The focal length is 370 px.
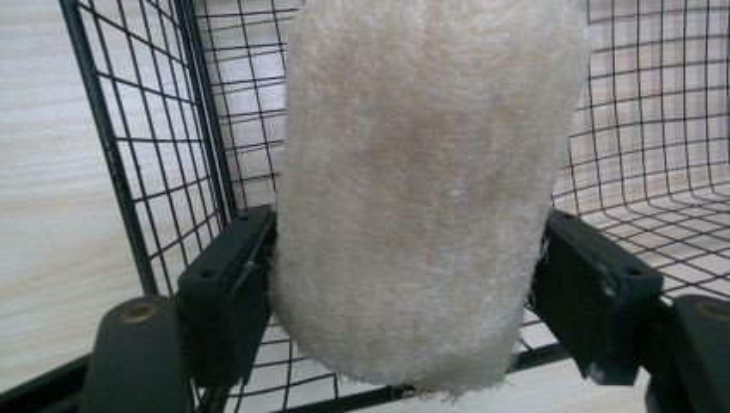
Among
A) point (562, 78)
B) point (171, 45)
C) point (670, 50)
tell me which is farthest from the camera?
point (670, 50)

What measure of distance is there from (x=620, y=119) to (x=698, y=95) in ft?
0.15

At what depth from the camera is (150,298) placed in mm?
65

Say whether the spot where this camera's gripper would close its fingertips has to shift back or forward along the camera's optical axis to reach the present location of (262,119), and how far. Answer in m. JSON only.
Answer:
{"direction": "forward", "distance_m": 0.045}

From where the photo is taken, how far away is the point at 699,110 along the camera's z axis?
0.19 metres

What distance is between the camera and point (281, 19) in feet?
0.50

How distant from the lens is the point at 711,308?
0.204 ft

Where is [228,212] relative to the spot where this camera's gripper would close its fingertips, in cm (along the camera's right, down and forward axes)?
(-6.9, -0.4, 4.8)

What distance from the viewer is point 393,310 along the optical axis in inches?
2.78

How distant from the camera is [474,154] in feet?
0.20

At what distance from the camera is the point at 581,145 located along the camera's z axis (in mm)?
185

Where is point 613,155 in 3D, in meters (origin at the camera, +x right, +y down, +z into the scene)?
(0.128, -0.026, 0.189)

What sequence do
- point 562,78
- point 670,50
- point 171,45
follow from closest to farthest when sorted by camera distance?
point 562,78 → point 171,45 → point 670,50

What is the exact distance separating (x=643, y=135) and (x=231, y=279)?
0.702 ft

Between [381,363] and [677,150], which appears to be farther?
[677,150]

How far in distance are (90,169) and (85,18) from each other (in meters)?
0.06

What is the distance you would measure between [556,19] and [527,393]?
0.655 ft

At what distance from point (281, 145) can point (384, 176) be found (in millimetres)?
105

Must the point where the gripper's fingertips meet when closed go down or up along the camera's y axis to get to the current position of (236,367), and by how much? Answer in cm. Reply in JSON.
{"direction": "down", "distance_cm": 2.3}

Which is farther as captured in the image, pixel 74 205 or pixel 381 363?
pixel 74 205

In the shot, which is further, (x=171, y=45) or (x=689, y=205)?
(x=689, y=205)

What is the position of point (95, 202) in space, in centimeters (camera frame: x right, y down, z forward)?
(-10.9, -0.1, 15.0)

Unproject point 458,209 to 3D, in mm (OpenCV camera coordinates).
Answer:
(17, 1, 65)

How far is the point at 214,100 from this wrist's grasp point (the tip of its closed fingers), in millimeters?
96

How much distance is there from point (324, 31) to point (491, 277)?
0.174 ft

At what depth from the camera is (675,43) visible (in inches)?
7.31

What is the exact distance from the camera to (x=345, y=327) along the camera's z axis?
0.241 feet
